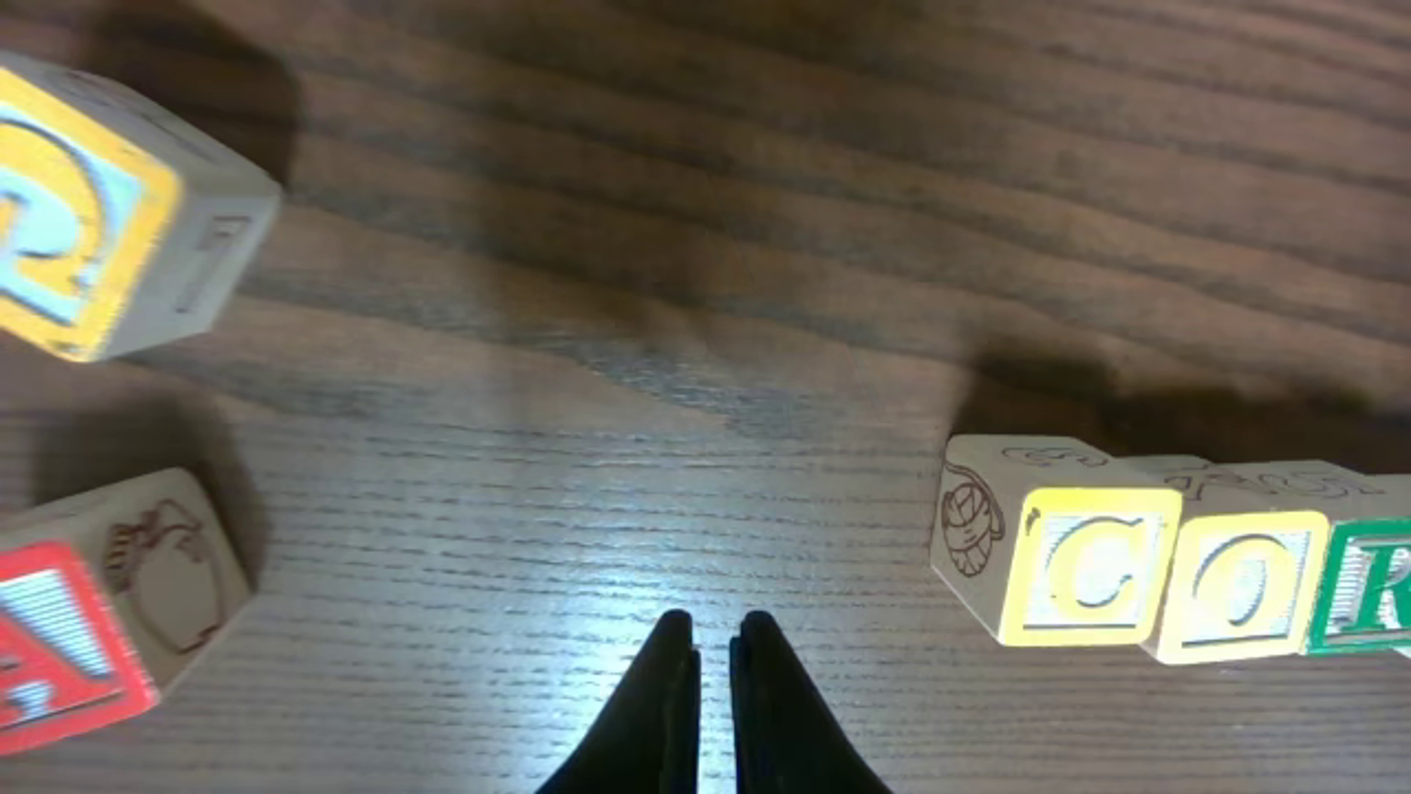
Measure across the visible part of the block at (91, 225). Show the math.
Physical size: about 3.9 cm
Endpoints: (33, 343), (152, 104)
Size in pixels = sqrt((152 - 33)^2 + (343 - 104)^2) = 267 px
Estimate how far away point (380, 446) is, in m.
0.133
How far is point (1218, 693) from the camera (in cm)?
17.3
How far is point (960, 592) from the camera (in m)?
0.139
